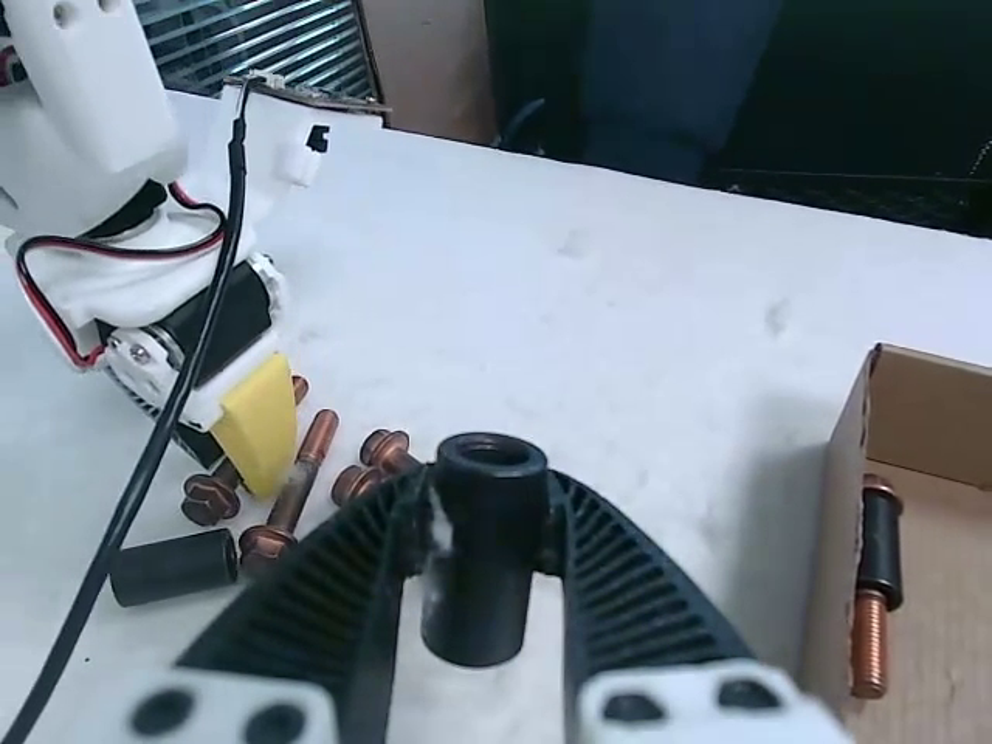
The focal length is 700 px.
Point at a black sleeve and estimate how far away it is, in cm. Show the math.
Location: (484, 549)
Edge pixels: (431, 546), (543, 555)
Size in the image = sqrt((543 - 431)^2 + (555 - 546)^2) = 112 px
True size: about 2.0 cm
Distance = focal length * true size / size in the image = 700 * 2.0 / 112 = 12.5 cm
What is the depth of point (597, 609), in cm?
9.5
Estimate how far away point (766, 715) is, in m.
0.073
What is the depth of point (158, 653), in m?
0.207
